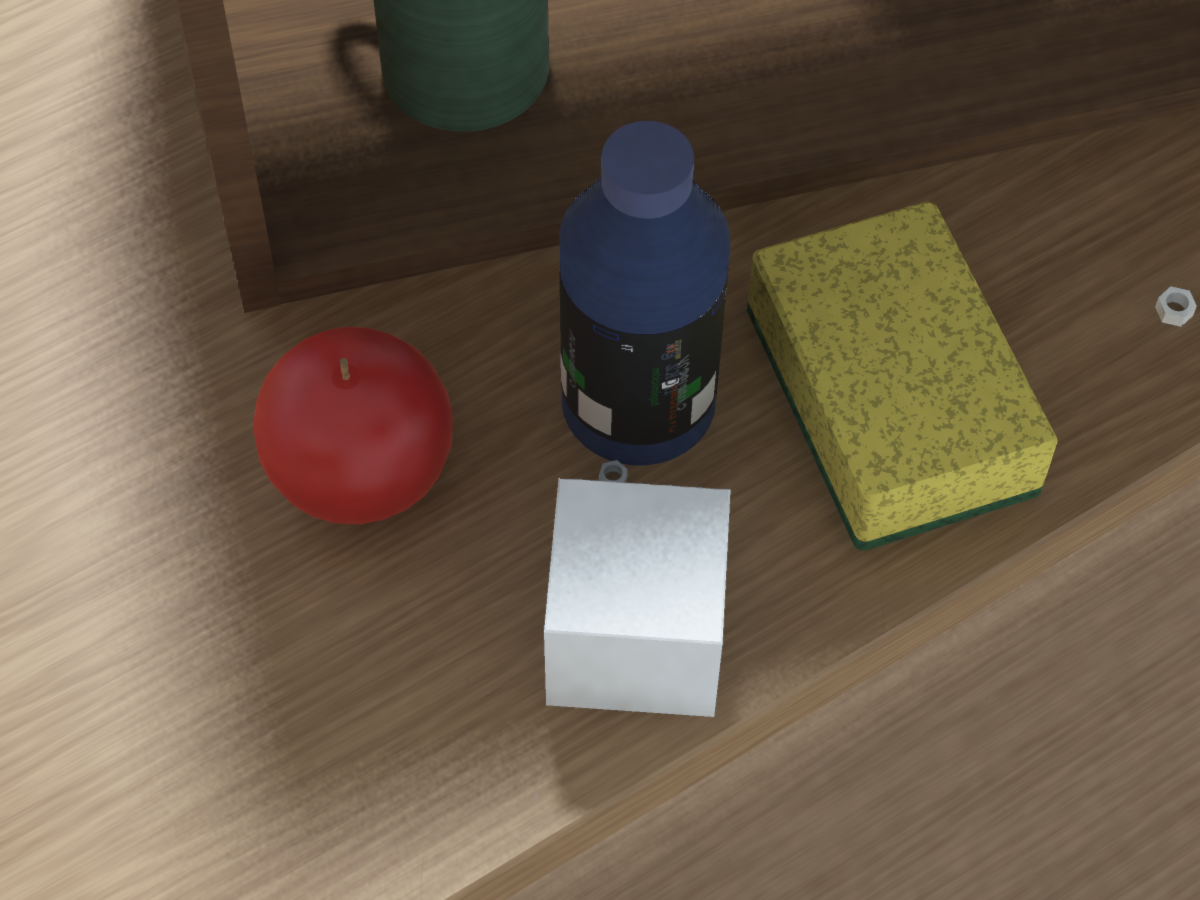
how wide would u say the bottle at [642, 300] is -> The breadth of the bottle at [642, 300] is about 2.2 inches.
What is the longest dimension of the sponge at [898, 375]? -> The length of the sponge at [898, 375] is about 4.7 inches.
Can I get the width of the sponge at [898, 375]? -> Width-wise, the sponge at [898, 375] comes in at 3.2 inches.
